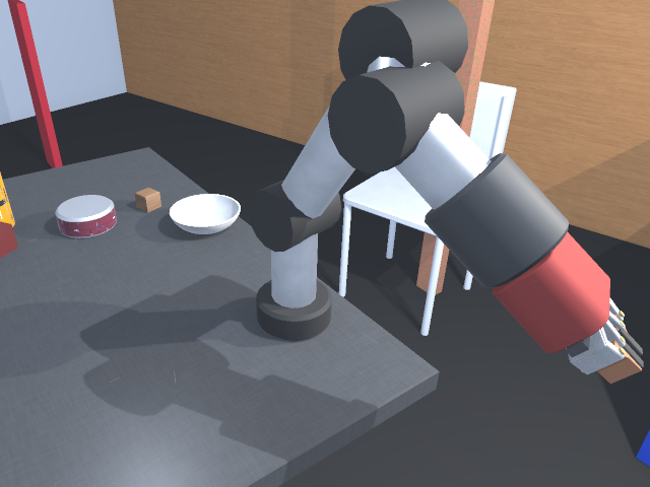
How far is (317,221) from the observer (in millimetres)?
562

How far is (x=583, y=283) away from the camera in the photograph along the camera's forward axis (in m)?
0.367

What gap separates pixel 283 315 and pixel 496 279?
0.284 meters

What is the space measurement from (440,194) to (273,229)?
0.722ft

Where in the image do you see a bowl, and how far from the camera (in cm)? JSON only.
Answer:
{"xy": [205, 213], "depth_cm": 86.4}

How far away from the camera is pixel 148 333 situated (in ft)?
2.041

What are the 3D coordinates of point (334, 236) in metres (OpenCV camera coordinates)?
(0.045, -0.032, 2.696)

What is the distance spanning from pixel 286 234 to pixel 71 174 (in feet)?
2.070

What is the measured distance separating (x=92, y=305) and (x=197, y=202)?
264 mm

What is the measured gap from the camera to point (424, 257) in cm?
227.2

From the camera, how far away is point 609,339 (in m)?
0.384

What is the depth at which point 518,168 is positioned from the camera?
381 millimetres

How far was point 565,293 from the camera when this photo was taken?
0.358 m

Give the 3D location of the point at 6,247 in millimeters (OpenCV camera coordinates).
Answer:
(-452, 5, 748)

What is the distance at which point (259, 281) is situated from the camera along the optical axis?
71.9 cm

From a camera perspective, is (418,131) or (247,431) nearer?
(418,131)

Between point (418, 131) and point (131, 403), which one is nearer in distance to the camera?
point (418, 131)
